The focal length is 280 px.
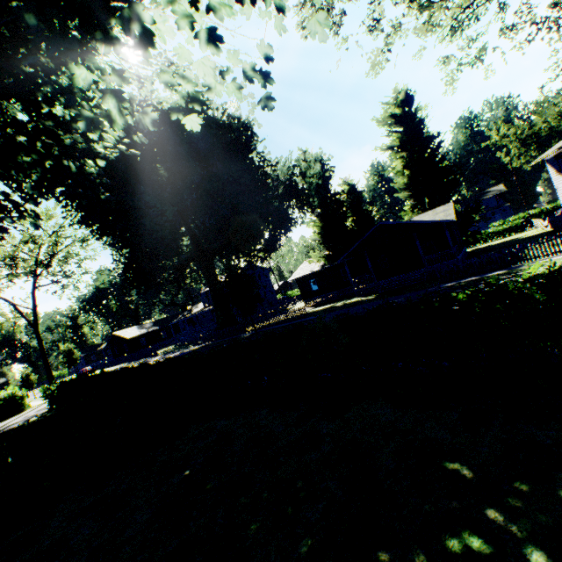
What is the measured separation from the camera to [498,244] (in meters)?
35.9

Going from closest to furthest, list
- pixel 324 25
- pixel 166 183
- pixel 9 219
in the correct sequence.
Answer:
pixel 324 25 → pixel 9 219 → pixel 166 183

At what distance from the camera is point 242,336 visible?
30.5m

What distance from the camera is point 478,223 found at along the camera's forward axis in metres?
73.2

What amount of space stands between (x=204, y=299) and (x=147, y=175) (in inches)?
1272

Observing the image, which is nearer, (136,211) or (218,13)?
(218,13)

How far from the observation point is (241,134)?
86.3ft

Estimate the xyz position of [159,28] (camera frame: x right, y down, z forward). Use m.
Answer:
(-2.13, -4.42, 4.92)

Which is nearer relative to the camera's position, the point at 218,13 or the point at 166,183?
the point at 218,13

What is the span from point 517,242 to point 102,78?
38442 mm

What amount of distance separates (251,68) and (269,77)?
1.35 ft

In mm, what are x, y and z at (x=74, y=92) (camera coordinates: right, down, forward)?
(-5658, -5153, 7688)

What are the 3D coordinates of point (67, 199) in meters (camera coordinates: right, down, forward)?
(-15.52, -5.89, 20.39)

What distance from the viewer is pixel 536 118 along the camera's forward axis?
48.8 meters

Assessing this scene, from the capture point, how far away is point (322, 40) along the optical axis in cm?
566

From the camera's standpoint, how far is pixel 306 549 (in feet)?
12.8

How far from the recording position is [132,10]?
4.25 metres

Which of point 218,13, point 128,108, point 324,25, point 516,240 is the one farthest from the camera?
point 516,240

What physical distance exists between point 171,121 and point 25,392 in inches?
1371

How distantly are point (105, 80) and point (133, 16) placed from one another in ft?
15.7

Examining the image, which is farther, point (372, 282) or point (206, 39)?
point (372, 282)

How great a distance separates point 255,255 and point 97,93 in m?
27.1

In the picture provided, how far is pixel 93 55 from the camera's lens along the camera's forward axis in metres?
7.07
